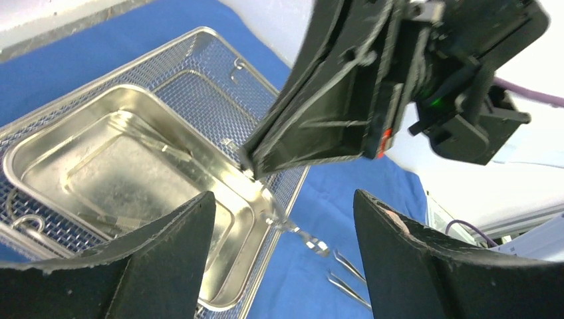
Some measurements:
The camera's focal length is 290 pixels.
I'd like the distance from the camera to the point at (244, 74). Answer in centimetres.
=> Roughly 44.7 cm.
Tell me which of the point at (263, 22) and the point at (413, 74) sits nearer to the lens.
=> The point at (413, 74) is the nearer one.
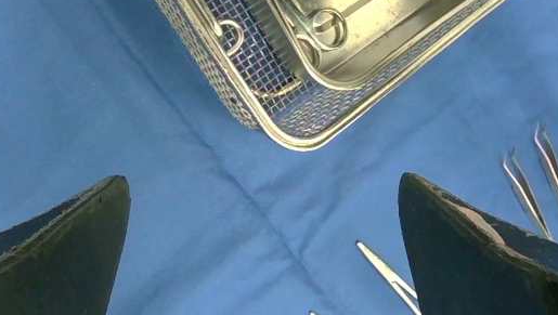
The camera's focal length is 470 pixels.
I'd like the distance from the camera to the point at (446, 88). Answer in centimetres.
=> Roughly 35.3 cm.
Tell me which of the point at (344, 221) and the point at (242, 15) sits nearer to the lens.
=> The point at (242, 15) is the nearer one.
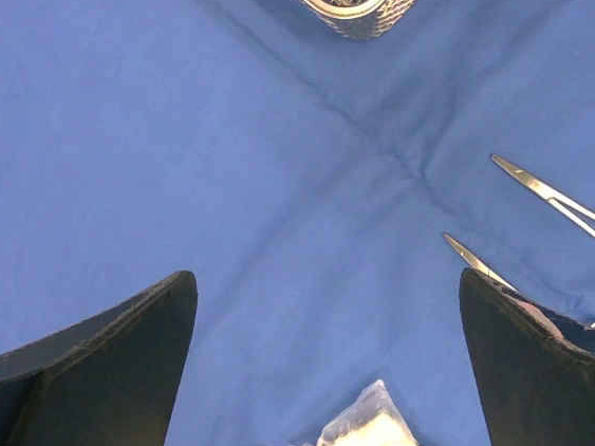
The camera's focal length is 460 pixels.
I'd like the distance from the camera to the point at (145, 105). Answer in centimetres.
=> Roughly 35.3 cm.
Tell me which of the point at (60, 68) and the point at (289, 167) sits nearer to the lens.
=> The point at (289, 167) is the nearer one.
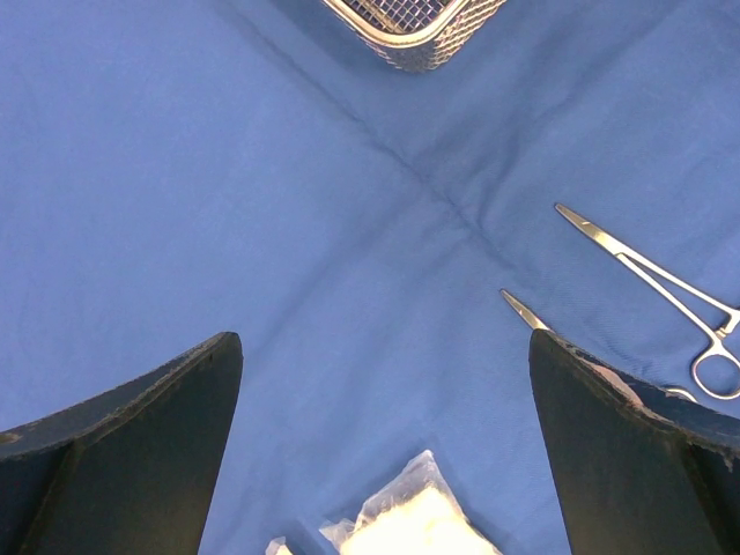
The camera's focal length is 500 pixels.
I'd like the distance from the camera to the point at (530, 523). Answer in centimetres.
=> Roughly 29.6 cm.
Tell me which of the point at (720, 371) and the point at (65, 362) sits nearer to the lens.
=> The point at (720, 371) is the nearer one.
